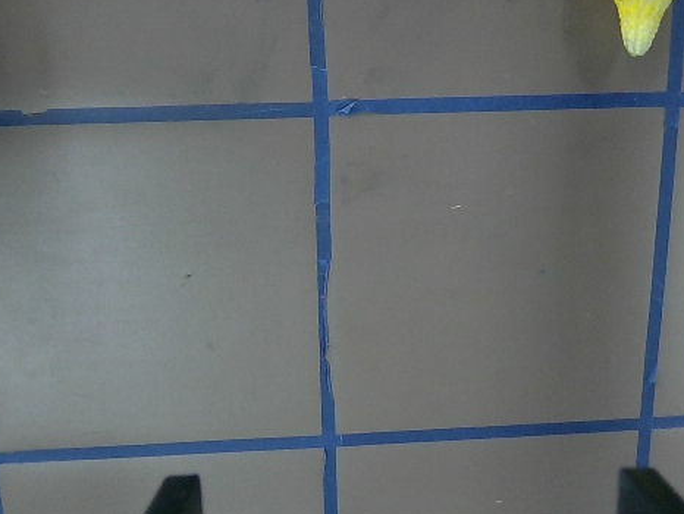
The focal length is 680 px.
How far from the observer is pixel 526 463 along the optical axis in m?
0.518

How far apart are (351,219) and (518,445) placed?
0.216 m

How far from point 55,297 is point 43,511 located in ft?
0.550

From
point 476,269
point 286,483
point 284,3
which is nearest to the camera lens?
point 284,3

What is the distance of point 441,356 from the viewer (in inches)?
19.36

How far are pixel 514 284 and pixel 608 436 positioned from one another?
0.146 meters

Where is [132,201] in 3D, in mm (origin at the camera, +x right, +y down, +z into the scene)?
(-138, -37, 453)

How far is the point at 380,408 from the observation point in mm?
500

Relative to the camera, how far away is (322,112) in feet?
1.456

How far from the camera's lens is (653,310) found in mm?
490

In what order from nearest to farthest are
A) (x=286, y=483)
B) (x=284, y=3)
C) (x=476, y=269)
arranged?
(x=284, y=3) → (x=476, y=269) → (x=286, y=483)

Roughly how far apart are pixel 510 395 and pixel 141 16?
363 millimetres

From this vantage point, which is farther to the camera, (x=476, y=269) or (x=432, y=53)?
(x=476, y=269)

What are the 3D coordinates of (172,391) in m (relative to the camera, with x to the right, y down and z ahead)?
(-0.120, 0.095, 0.489)

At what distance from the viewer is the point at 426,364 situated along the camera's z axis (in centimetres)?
49.3

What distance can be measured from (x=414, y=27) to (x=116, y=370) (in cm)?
31.0

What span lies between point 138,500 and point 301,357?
0.164 m

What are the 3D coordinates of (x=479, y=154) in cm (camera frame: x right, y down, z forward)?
(9.2, -6.9, 45.5)

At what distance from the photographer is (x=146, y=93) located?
0.436 meters

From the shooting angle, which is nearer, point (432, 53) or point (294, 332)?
point (432, 53)

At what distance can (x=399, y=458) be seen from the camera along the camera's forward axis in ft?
1.679

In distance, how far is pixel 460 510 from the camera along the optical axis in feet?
1.724

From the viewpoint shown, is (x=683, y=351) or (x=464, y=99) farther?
(x=683, y=351)
